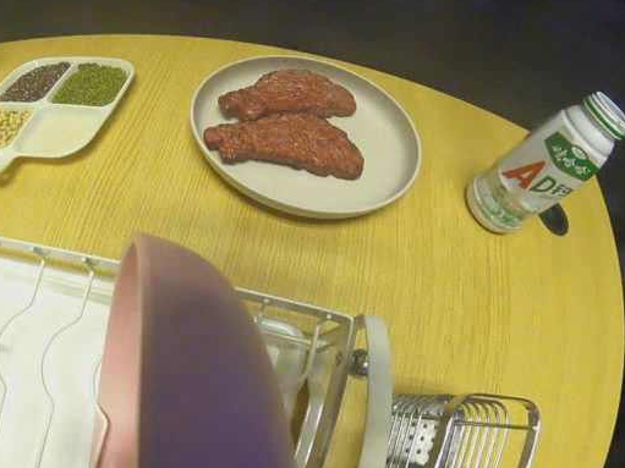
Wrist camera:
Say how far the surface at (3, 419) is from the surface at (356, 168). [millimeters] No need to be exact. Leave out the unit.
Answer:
351
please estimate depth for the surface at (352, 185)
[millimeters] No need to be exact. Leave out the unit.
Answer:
337
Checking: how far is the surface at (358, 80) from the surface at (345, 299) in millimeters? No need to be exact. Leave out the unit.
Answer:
255
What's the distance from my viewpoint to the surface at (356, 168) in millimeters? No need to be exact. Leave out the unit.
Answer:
336
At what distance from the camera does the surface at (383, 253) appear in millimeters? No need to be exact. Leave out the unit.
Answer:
317
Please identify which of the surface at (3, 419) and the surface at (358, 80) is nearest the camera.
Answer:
surface at (3, 419)
